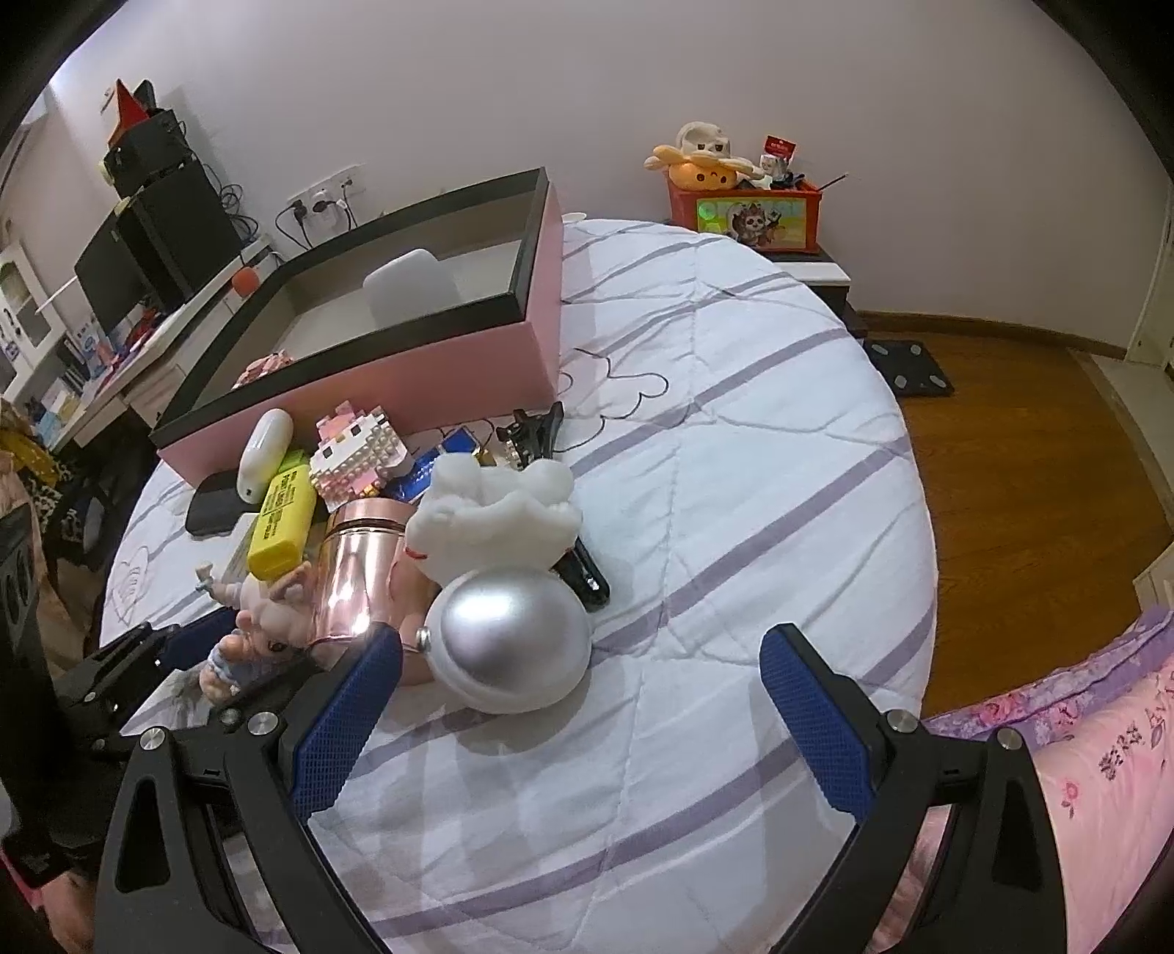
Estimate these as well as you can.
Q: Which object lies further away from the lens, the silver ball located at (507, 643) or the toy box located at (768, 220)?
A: toy box
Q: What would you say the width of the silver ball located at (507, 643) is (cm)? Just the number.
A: 4.6
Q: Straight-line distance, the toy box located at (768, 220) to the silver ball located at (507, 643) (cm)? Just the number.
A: 102.1
